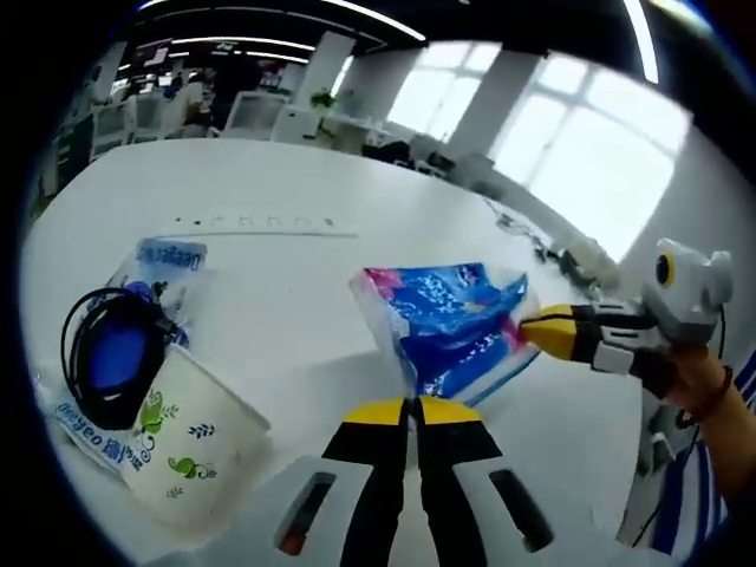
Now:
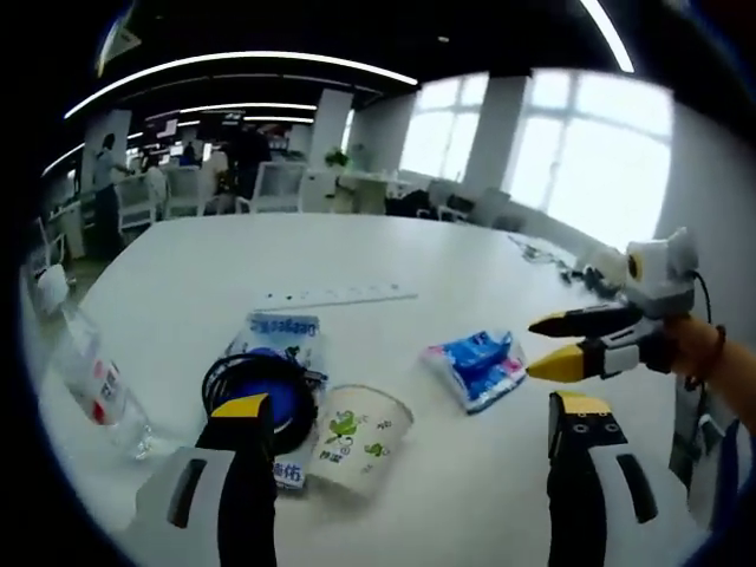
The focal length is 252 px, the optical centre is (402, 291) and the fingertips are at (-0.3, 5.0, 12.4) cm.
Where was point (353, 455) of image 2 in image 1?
[155, 467]
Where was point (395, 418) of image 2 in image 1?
[222, 421]
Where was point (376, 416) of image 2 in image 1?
[191, 412]
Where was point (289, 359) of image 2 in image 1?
[151, 299]
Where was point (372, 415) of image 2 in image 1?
[186, 408]
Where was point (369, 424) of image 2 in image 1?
[178, 424]
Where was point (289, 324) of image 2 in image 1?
[173, 253]
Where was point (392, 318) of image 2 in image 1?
[312, 258]
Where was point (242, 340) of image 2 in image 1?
[124, 272]
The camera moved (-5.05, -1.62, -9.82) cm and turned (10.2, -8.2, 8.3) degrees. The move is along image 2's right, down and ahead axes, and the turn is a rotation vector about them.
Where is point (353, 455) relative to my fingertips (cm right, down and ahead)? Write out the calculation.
In image 1: (155, 467)
Lens distortion: too large to triangulate
Depth: about 13.9 cm
Right of the camera: about -3.3 cm
Down from the camera: about 10.8 cm
Offset = (right, down, depth) - fingertips = (-3.3, 10.8, 13.9) - (-0.3, 5.0, 12.4) = (-3.0, 5.8, 1.5) cm
If I closed now, would that point be between the fingertips? no
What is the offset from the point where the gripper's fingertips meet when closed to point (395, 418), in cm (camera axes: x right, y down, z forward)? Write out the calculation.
In image 1: (222, 421)
Lens distortion: too large to triangulate
Depth: about 17.3 cm
Right of the camera: about -0.6 cm
Down from the camera: about 9.6 cm
Offset = (right, down, depth) - fingertips = (-0.6, 9.6, 17.3) - (-0.3, 5.0, 12.4) = (-0.3, 4.6, 4.9) cm
If I closed now, would that point be between the fingertips? no
